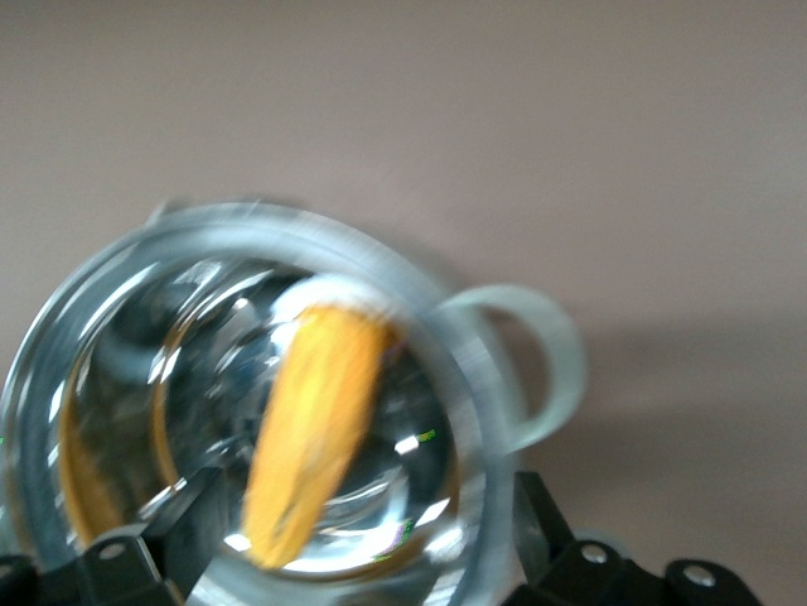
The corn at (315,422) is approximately 47 millimetres in width.
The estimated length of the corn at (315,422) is 127 millimetres.
